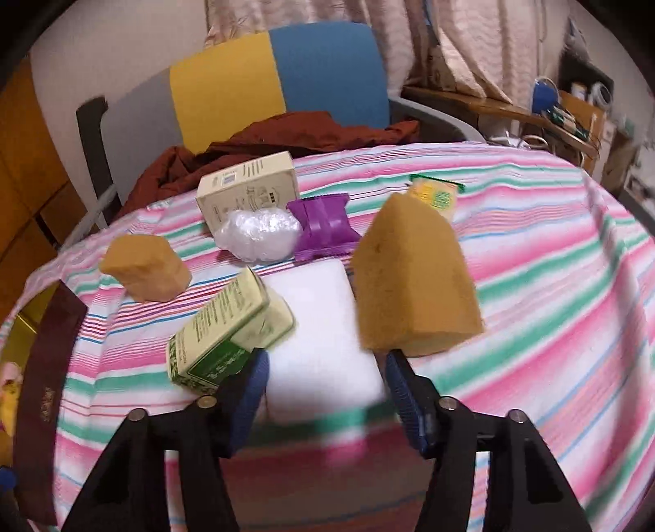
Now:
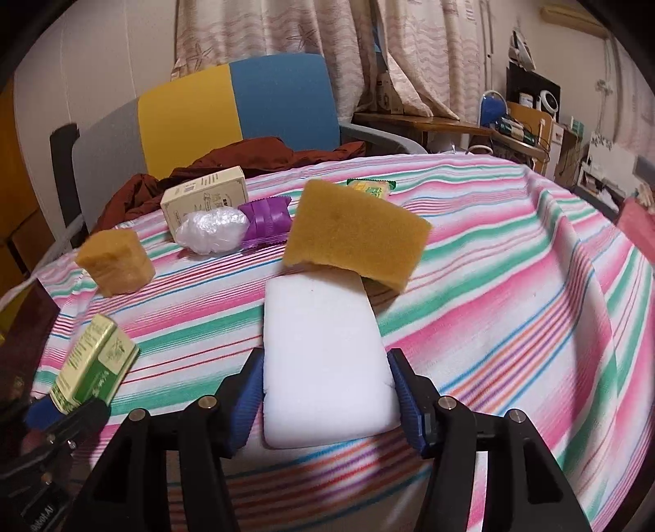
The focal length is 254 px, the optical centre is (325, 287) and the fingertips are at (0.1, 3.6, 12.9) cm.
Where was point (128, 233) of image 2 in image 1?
[159, 240]
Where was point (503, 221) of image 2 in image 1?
[569, 247]
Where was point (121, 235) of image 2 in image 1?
[151, 243]
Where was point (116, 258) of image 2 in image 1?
[146, 269]
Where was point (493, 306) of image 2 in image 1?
[556, 361]
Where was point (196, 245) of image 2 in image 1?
[239, 251]
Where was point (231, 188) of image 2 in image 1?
[278, 180]
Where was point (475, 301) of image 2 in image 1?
[540, 355]
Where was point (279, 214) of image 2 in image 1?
[337, 220]
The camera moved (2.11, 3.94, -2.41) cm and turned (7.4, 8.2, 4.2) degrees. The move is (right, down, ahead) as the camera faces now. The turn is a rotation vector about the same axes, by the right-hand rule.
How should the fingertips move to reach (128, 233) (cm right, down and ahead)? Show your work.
In image 1: (159, 240)
Lens distortion: too large to triangulate
Depth: about 15.8 cm
Right of the camera: about -16.3 cm
Down from the camera: about -4.4 cm
From the fingertips = (right, down, depth) - fingertips = (-16.3, -4.4, 15.8) - (0.1, 3.6, 12.9) = (-16.4, -8.0, 2.9) cm
Is that point where the fingertips would close? no
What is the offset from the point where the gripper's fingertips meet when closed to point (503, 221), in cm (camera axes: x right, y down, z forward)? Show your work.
In image 1: (569, 247)
Lens distortion: too large to triangulate
Depth: about 22.8 cm
Right of the camera: about 20.2 cm
Down from the camera: about -7.4 cm
From the fingertips = (right, down, depth) - fingertips = (20.2, -7.4, 22.8) - (0.1, 3.6, 12.9) = (20.1, -11.0, 9.9) cm
Is that point where the fingertips would close? no
